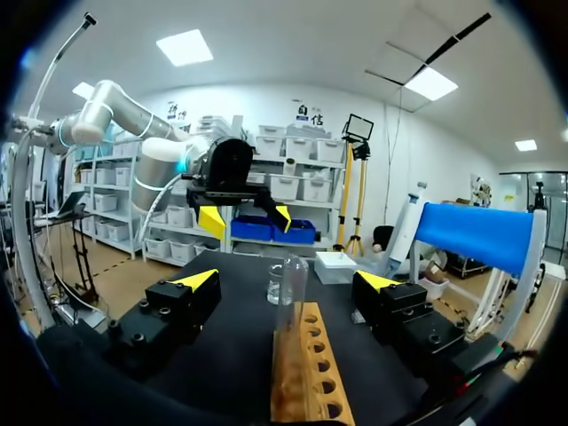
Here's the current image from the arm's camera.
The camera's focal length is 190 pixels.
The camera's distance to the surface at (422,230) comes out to 0.25 meters.
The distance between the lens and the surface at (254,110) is 2.29 meters.
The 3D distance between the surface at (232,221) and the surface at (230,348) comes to 1.66 meters.
